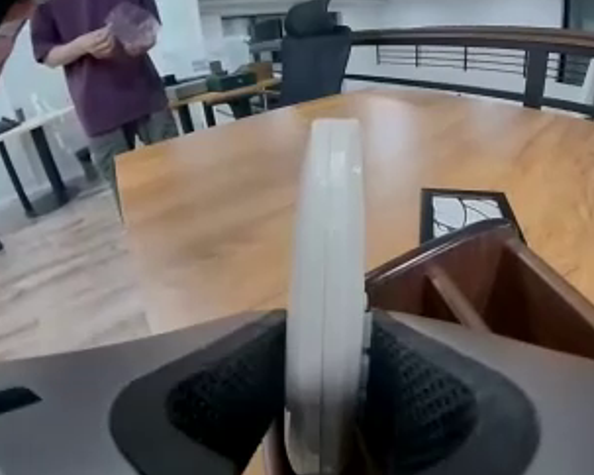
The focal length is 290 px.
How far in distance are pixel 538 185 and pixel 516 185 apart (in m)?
0.04

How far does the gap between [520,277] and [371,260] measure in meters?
0.19

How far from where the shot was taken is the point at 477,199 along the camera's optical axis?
1.132 ft

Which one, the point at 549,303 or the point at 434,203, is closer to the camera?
the point at 549,303

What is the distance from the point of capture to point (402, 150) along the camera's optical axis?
531mm

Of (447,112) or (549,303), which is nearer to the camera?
(549,303)

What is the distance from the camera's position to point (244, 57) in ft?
6.31

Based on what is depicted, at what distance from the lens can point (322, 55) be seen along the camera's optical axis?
47.80 inches

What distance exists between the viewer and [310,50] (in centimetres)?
126.0

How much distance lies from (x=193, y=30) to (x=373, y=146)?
329.4 centimetres

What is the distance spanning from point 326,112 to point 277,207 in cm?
53.1

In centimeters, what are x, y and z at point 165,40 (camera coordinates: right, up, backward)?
(-157.3, 215.8, -278.4)

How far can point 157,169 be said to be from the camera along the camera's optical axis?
2.006ft

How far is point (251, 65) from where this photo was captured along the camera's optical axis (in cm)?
163.0

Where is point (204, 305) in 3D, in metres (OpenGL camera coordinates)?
(-0.090, -0.068, -0.294)

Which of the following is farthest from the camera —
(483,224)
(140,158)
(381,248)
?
(140,158)

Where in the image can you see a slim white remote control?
(324, 273)

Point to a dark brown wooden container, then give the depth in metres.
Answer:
(516, 293), 0.134 metres

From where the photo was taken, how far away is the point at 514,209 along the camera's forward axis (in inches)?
13.05

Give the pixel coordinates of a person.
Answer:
(99, 34)
